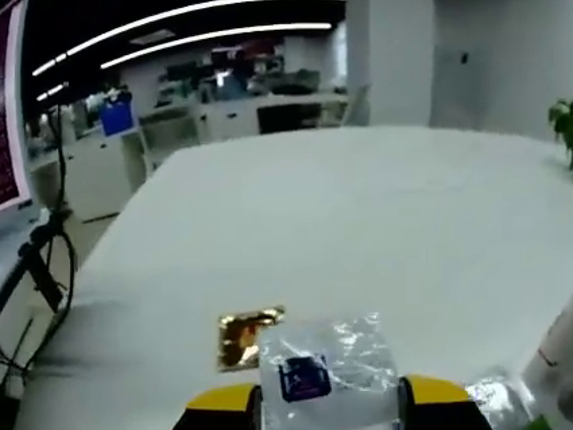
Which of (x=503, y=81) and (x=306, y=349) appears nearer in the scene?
(x=306, y=349)

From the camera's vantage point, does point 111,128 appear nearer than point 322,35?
Yes

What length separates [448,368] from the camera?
0.18m

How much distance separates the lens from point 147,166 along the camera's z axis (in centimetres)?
182.9

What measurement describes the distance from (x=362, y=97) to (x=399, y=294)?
72.38 inches

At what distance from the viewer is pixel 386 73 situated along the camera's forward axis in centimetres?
247.3

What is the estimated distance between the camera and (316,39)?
4.72 metres

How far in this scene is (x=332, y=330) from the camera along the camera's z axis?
0.433ft

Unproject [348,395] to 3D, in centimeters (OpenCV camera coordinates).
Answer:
(2.4, 7.5, 10.1)

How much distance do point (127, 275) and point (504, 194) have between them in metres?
0.68

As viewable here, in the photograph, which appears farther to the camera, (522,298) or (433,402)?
(522,298)

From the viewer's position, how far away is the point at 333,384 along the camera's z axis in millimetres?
107

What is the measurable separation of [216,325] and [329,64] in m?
5.58

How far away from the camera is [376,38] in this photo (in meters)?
2.29

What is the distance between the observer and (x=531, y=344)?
17.3 centimetres

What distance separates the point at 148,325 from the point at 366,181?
0.44 metres

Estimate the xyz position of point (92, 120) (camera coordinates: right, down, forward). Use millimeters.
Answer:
(-3060, -1548, 3551)
